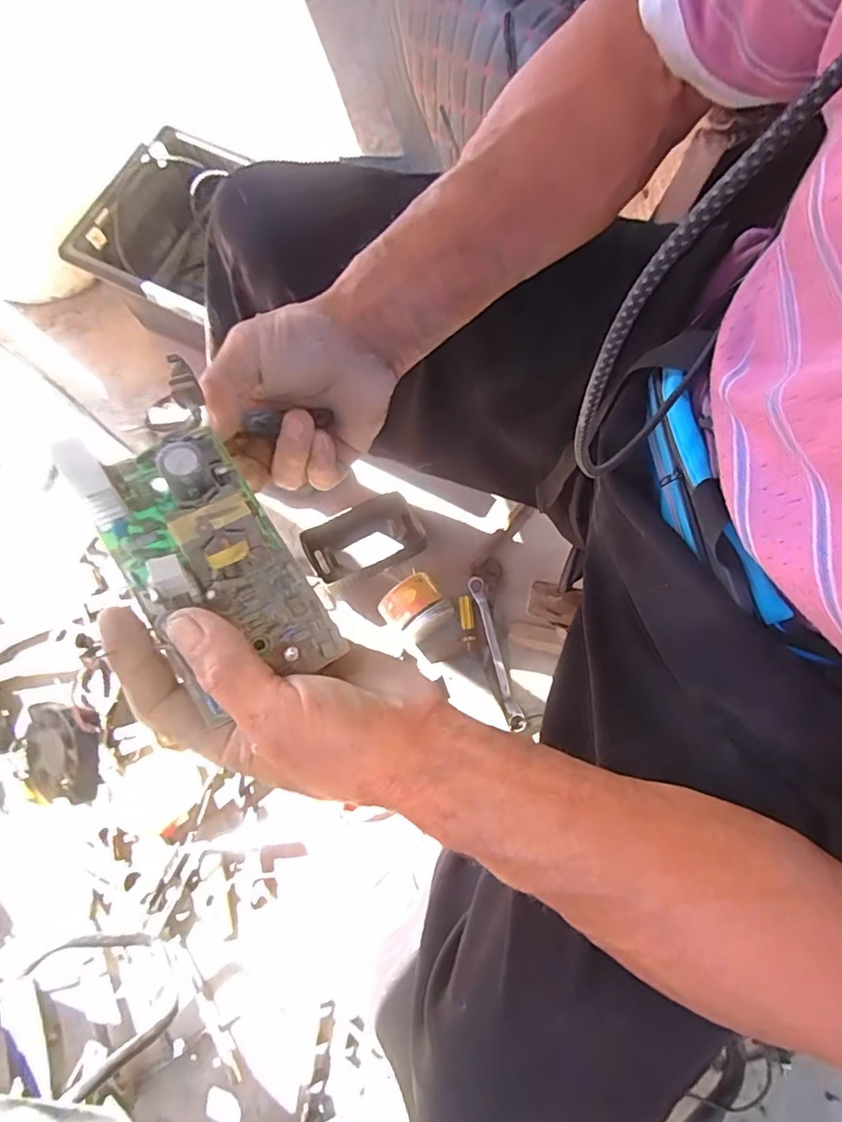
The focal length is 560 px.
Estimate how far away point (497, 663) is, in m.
0.784
